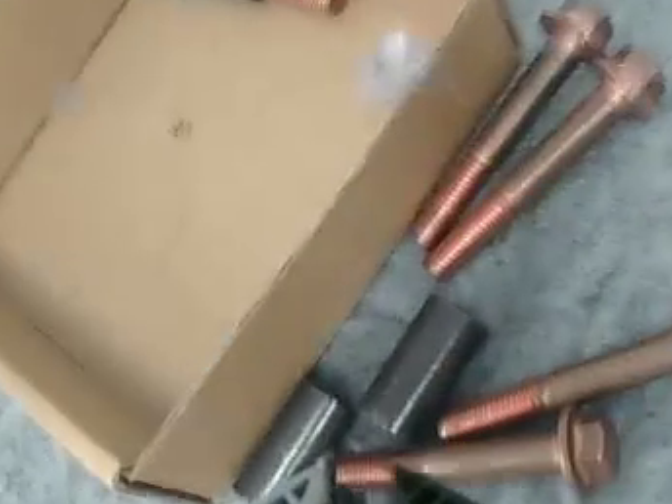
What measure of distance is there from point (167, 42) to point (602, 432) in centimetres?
18.8

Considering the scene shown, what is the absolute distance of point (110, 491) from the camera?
0.25 m

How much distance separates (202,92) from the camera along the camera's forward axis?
282mm

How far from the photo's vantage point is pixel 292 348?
22.5 centimetres

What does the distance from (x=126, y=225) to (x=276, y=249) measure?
5.7cm

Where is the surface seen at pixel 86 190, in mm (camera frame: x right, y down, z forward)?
(-79, -19, 295)

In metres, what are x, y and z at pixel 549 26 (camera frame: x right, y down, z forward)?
(0.054, -0.056, 0.223)

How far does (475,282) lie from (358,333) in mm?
36

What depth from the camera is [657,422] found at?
0.600 feet

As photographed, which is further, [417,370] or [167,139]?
[167,139]

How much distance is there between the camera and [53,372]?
0.804 ft

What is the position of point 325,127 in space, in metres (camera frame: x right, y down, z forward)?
(-0.003, -0.035, 0.257)

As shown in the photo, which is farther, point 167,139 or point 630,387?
point 167,139

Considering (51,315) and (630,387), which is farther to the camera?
(51,315)

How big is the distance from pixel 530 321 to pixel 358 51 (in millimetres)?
98

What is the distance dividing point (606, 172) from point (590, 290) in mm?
29

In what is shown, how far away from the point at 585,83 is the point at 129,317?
148 millimetres

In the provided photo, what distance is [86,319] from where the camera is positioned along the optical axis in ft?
0.92

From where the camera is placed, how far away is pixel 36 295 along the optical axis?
293 millimetres

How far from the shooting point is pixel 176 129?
28.3cm

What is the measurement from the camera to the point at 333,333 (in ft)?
0.77
